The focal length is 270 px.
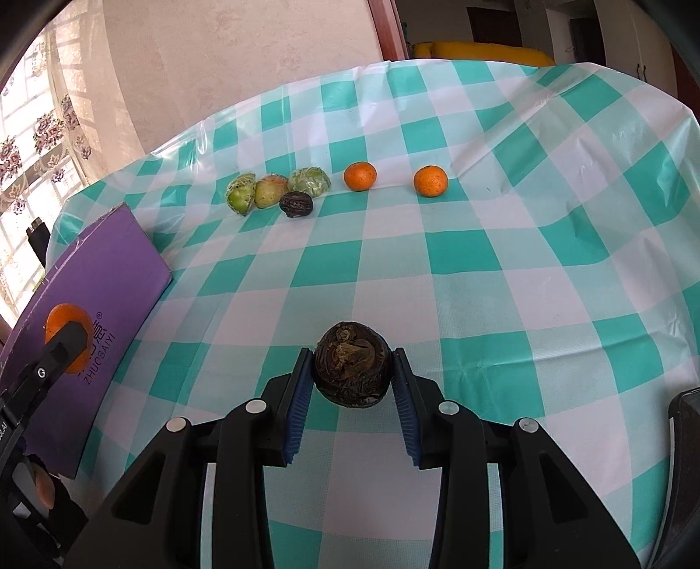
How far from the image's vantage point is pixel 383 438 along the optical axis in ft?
0.403

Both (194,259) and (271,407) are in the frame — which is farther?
(194,259)

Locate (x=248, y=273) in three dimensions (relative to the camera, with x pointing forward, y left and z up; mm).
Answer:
(253, 102, 17)

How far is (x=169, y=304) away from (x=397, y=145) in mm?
359

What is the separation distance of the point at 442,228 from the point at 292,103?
342 millimetres

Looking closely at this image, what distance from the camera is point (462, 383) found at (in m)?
0.133

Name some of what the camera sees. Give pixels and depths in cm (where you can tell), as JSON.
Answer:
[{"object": "purple box", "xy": [88, 302]}, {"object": "dark wrinkled fruit", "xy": [352, 370], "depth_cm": 10.7}]

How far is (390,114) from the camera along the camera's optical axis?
34.6 centimetres

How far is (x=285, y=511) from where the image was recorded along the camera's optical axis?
3.97 inches

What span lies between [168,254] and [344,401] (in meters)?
0.392

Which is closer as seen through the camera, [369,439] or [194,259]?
[369,439]

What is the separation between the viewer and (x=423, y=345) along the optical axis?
156mm

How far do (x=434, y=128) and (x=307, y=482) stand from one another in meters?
0.411

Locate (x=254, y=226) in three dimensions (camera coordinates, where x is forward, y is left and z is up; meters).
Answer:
(0.328, 0.126, 0.083)

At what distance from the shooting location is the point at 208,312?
22.5cm

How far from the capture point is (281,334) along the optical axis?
0.188 meters

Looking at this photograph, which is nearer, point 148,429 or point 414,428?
point 414,428

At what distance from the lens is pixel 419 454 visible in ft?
0.210
